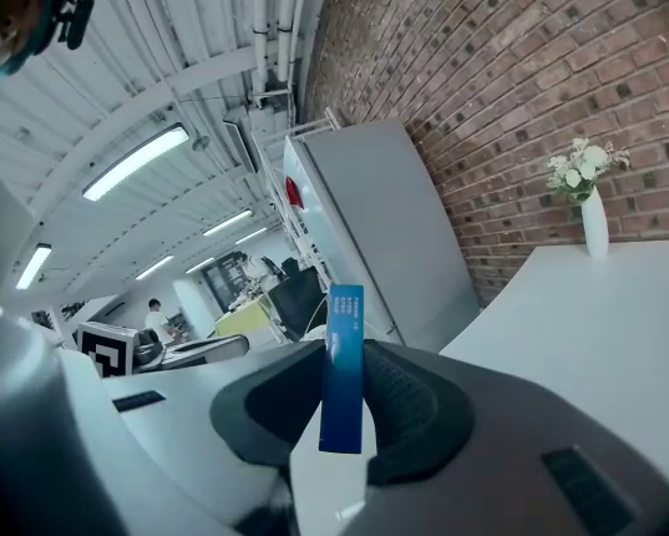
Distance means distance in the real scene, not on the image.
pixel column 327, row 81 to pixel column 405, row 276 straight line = 1.579 m
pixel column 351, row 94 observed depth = 0.966 m
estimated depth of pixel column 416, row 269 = 0.763 m
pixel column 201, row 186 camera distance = 2.747 m
